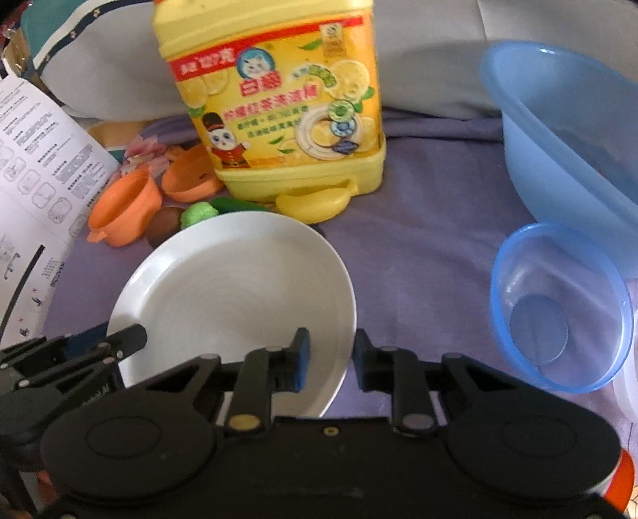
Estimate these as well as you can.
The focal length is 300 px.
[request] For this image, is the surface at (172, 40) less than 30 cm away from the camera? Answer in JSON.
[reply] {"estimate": true}
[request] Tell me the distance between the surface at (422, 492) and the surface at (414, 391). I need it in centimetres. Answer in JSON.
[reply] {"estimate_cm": 3.3}
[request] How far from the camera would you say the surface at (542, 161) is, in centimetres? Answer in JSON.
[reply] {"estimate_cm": 14.4}
